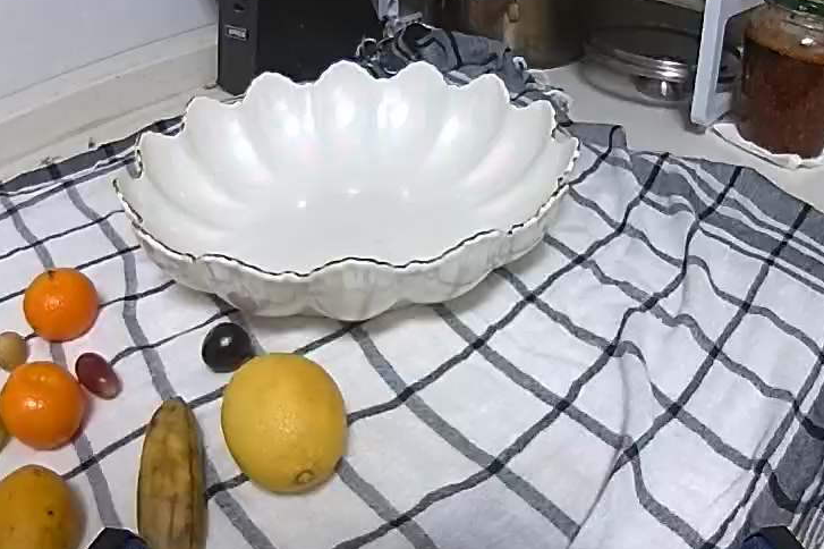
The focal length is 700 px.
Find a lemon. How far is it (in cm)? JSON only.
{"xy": [283, 422], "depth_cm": 28.0}
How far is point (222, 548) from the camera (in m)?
0.279
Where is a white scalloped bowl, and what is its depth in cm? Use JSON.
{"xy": [349, 189], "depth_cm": 50.4}
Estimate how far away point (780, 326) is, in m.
0.385
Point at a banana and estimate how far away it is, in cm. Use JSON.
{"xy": [173, 479], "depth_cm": 28.0}
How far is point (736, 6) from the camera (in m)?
0.519
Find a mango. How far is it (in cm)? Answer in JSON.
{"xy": [20, 541], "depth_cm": 24.3}
